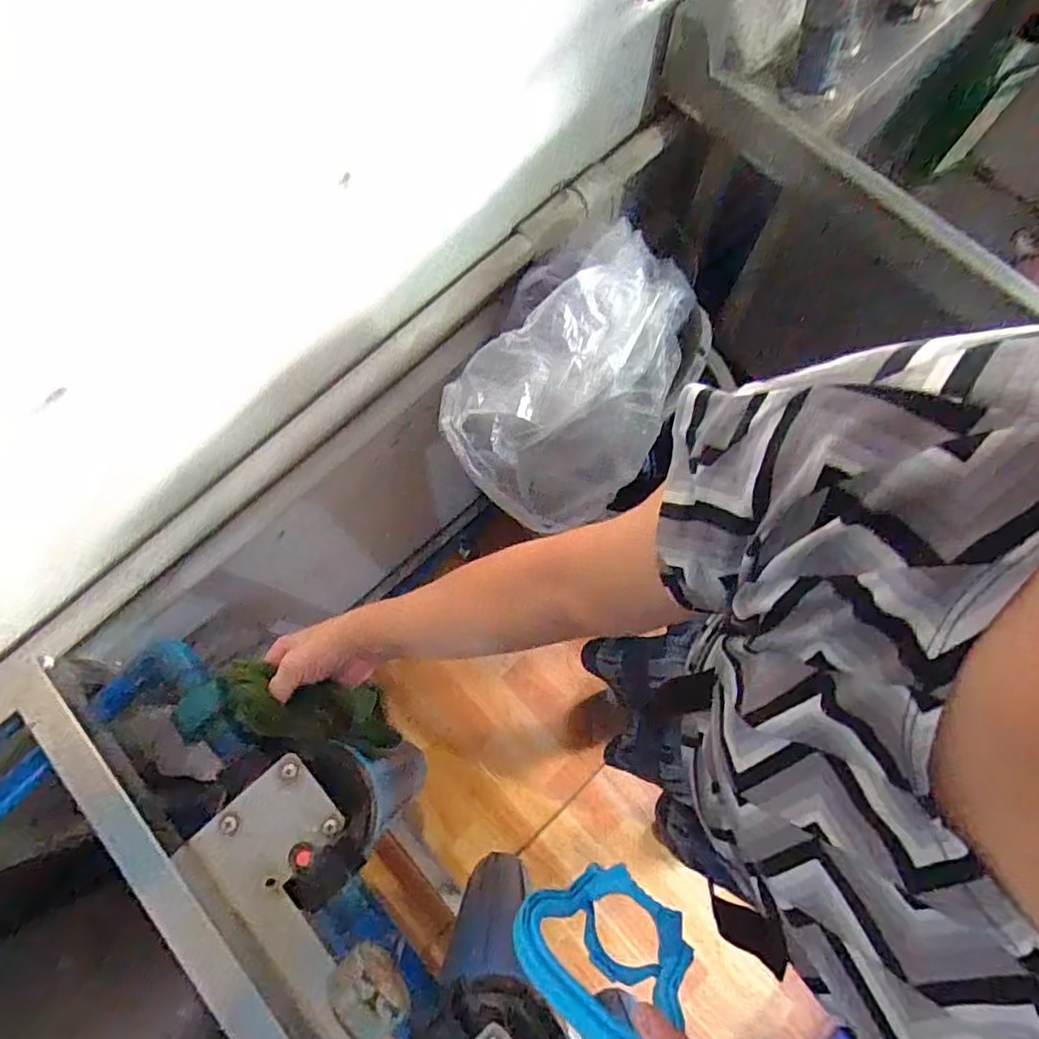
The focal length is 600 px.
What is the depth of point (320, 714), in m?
0.54
